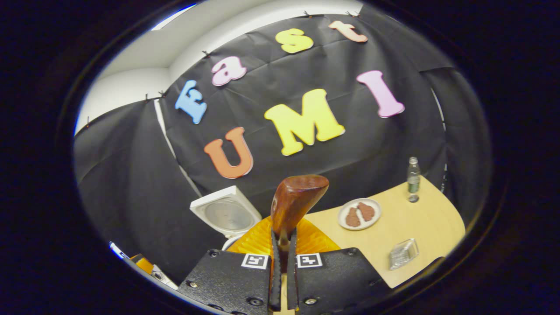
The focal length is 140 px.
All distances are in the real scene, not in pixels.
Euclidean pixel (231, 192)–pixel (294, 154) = 45.4 cm
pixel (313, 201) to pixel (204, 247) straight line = 120.2 cm
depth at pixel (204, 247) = 77.2 cm
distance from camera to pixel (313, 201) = 8.1 cm
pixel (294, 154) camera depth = 77.4 cm
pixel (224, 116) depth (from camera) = 77.6 cm
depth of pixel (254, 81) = 70.7 cm
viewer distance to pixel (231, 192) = 41.5 cm
